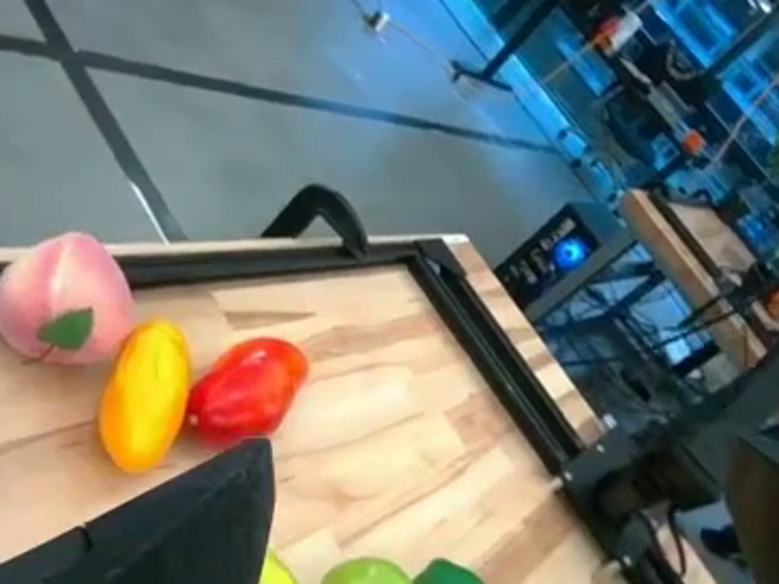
To separate the pale pink peach from the gripper, is it good advice to move the pale pink peach toward the camera image's right?
no
Coming at the pale pink peach from the side nearest the gripper: is that from the right or left in the image?
right
